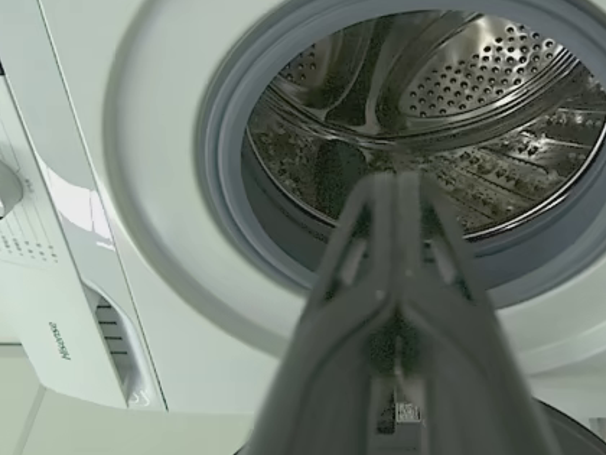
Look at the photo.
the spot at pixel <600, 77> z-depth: 0.447 m
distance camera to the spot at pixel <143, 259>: 0.584 m
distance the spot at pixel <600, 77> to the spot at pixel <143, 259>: 0.371 m
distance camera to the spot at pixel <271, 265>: 0.605 m
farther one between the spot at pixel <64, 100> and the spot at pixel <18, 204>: The spot at pixel <18, 204>
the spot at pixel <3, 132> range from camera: 0.519 m
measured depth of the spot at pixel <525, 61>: 0.521 m
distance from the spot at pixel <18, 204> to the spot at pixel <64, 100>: 0.117 m
